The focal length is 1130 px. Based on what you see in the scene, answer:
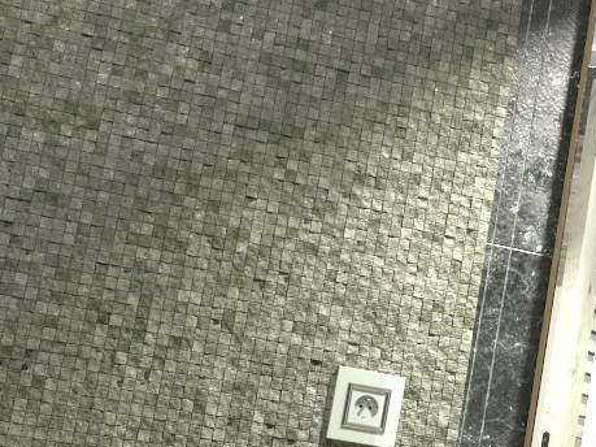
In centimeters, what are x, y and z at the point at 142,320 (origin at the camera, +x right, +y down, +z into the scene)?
(-26, 17, 200)

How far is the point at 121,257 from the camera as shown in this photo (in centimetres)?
201

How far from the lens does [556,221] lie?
83.2 inches

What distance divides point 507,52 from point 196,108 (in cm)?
59

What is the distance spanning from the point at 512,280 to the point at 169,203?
64cm

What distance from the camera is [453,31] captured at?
7.03 ft

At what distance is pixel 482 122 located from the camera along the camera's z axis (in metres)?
2.12

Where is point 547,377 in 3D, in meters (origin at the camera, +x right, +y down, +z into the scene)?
(0.45, 0.28, 2.02)

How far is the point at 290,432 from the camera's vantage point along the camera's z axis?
1.99m

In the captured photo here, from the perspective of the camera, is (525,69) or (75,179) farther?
(525,69)

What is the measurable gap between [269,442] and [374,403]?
20 cm

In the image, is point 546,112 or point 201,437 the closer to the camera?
point 201,437

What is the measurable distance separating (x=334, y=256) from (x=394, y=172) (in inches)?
7.6

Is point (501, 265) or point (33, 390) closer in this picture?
point (33, 390)

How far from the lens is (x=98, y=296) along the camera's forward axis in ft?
6.55

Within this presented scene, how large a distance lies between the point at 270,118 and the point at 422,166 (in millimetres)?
289

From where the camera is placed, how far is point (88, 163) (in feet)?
6.66

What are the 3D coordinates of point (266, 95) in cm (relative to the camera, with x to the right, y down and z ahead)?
(-5, -23, 208)

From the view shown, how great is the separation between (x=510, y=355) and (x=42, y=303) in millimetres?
827

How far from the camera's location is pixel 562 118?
7.04ft

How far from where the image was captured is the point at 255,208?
6.72ft
